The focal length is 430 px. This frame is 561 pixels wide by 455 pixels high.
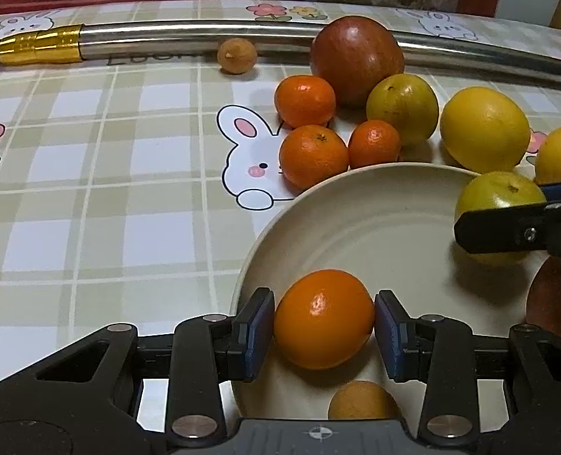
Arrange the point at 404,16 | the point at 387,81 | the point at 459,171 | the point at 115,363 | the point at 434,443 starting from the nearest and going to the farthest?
the point at 434,443 → the point at 115,363 → the point at 459,171 → the point at 387,81 → the point at 404,16

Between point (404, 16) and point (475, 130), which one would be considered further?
point (404, 16)

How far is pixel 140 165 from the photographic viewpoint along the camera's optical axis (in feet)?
0.774

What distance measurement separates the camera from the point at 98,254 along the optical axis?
19.6cm

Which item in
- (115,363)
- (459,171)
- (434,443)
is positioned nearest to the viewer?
(434,443)

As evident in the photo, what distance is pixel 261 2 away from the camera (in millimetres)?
414

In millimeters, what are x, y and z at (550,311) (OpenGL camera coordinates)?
(105, -35, -145)

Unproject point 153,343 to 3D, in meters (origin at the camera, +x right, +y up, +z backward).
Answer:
(-0.031, -0.029, -0.101)

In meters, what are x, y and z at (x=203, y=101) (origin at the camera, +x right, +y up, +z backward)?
(-0.053, 0.084, -0.280)

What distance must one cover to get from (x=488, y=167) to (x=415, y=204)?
6.4 cm

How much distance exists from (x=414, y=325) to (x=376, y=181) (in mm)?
111

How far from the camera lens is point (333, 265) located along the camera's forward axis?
193mm

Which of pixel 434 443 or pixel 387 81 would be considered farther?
pixel 387 81

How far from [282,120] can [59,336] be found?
0.187 metres

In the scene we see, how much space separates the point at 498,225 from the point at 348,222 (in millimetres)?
75

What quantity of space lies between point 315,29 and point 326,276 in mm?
237

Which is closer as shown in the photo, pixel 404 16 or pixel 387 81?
pixel 387 81

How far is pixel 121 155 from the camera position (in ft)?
0.785

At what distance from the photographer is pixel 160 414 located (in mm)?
150

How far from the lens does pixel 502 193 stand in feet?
0.566

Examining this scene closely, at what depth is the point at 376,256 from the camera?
20.0 cm

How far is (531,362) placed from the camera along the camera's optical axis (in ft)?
0.245

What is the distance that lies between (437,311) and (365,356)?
4.2cm
